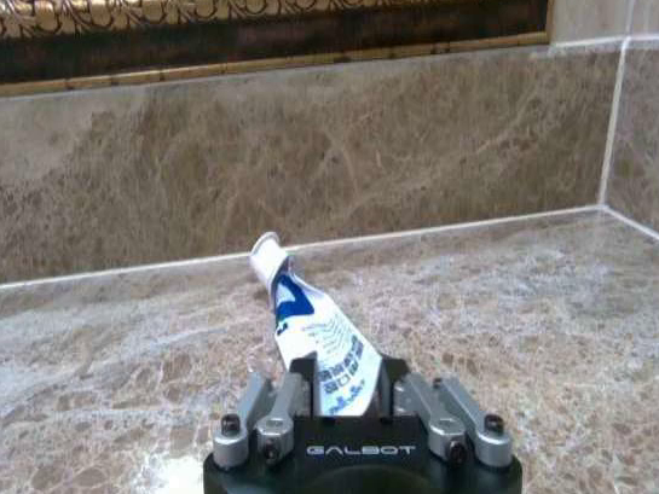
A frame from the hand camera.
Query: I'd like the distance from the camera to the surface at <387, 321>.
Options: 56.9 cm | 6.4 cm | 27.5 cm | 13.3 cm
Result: 27.5 cm
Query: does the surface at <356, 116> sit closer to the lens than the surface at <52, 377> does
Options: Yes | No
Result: No
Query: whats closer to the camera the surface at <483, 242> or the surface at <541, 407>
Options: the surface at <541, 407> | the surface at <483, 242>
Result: the surface at <541, 407>
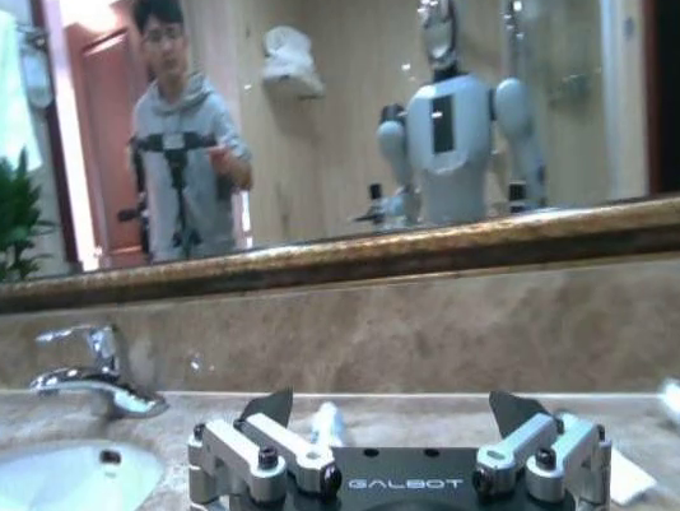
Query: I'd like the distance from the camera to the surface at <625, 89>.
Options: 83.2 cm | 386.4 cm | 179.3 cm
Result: 179.3 cm
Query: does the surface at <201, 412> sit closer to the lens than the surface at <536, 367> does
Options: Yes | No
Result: No
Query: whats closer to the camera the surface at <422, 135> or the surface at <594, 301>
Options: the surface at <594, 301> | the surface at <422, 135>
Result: the surface at <594, 301>
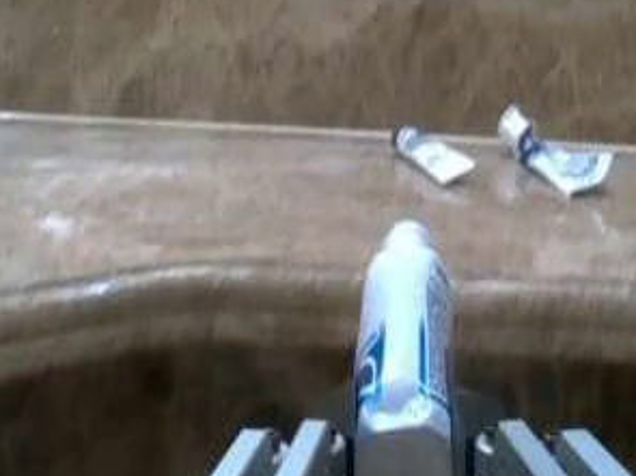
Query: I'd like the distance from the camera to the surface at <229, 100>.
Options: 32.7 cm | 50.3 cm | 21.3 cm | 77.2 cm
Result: 77.2 cm
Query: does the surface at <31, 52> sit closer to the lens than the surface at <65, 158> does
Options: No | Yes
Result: No
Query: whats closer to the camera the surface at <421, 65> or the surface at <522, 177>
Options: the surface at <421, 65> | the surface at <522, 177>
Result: the surface at <522, 177>
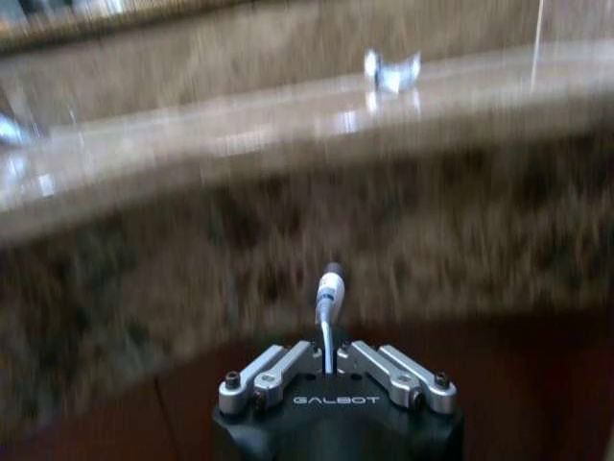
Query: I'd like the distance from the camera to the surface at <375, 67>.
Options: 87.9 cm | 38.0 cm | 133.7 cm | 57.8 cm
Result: 57.8 cm
